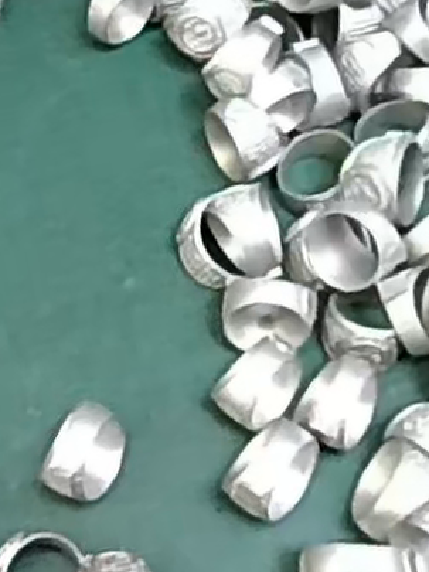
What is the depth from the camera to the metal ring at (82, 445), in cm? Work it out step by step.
Edge pixels: (108, 408), (64, 497)
Actual size across the view ≈ 2.6 cm
Apparent size = √((108 - 64)² + (497 - 408)²) = 99 px
Focal length ≈ 1080 px
Distance = focal length · actual size / apparent size = 1080 · 2.6 / 99 = 28.4 cm
